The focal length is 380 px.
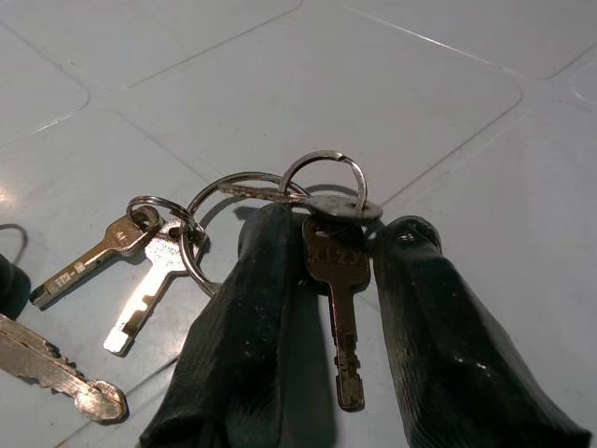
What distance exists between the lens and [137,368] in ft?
0.31

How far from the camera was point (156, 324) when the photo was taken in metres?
0.10

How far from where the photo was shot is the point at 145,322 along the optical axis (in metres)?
0.10

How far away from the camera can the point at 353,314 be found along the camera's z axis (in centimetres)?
9.9

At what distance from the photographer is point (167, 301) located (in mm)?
104

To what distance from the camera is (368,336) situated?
0.315 feet

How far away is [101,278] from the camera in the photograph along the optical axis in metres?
0.11

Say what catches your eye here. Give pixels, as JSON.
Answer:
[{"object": "key rings", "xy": [233, 202]}]
